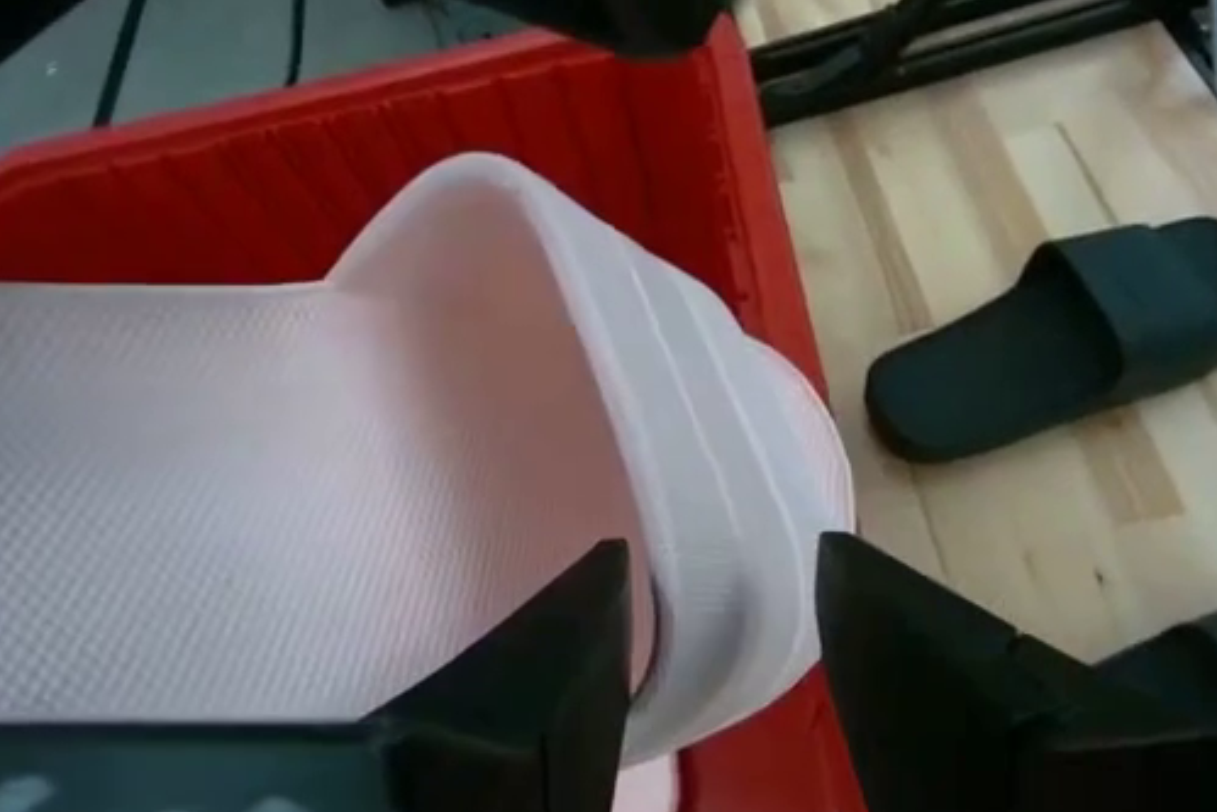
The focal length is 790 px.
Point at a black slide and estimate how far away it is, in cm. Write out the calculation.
Position in the image: (1127, 310)
Opposite edges: (1035, 252), (1090, 414)
Span in the image = sqrt((1090 - 1035)^2 + (414 - 252)^2) = 171 px
Real span ≈ 10.2 cm
Distance from the camera = focal length * real span / span in the image = 790 * 10.2 / 171 = 47.1 cm
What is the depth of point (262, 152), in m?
0.434
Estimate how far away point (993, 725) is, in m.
0.061
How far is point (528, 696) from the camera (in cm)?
6.3
